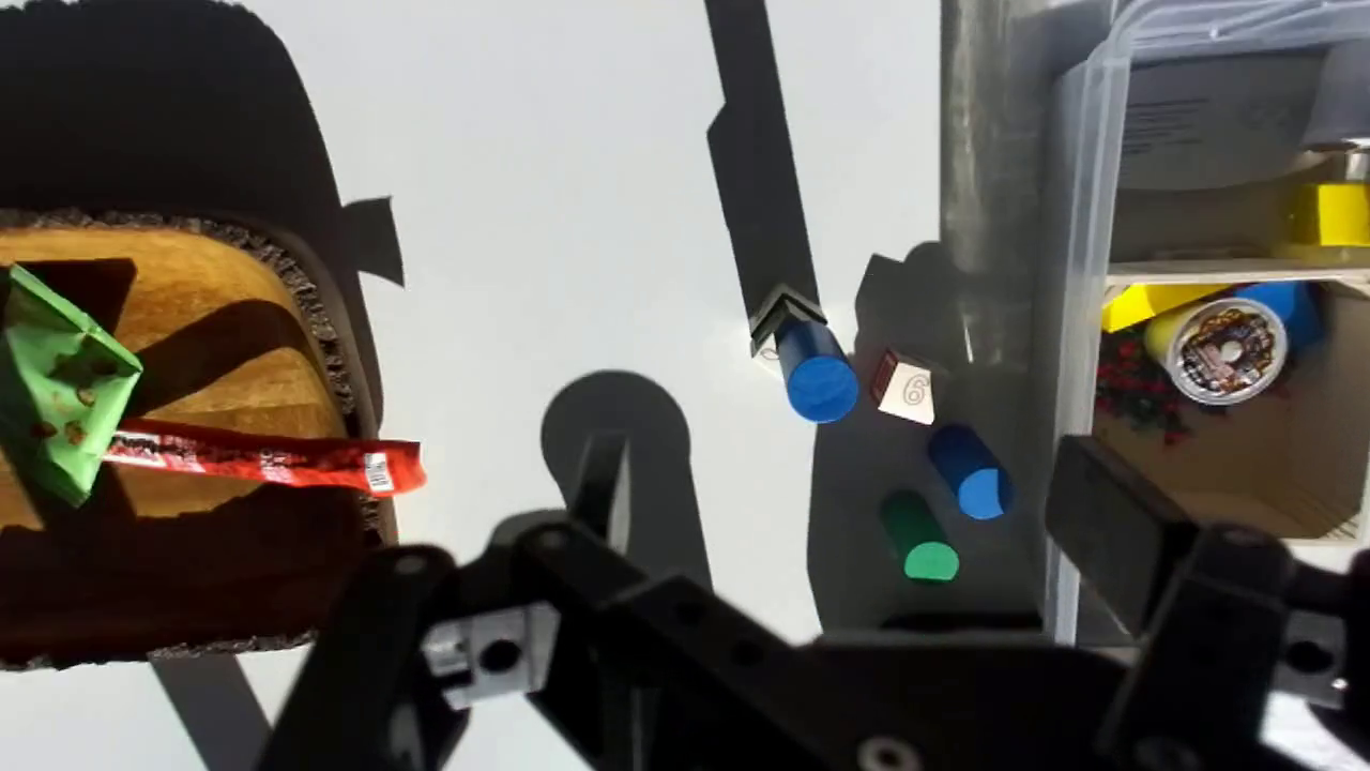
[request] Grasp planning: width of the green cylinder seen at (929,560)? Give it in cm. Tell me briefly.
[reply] Somewhere near 2.8 centimeters.
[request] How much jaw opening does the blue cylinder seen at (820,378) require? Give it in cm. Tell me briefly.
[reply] Best guess: 2.7 centimeters.
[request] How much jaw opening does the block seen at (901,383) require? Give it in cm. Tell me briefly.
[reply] Close to 3.2 centimeters.
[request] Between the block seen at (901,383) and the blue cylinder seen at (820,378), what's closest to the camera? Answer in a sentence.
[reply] The blue cylinder is closer.
